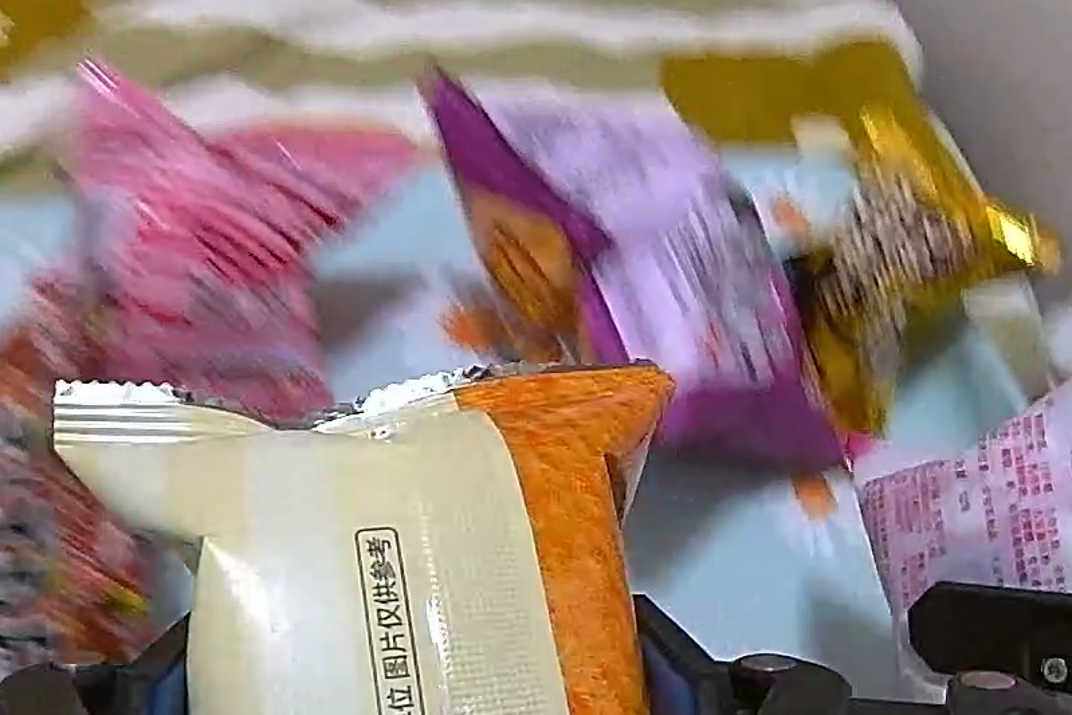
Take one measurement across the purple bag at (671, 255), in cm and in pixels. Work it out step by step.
Physical span: about 7.1 cm
Edge pixels: (525, 321), (756, 217)
Span in the image = sqrt((756 - 525)^2 + (321 - 217)^2) = 253 px
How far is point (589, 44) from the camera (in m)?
0.769
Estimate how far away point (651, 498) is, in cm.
29.3
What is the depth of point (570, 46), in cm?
76.9
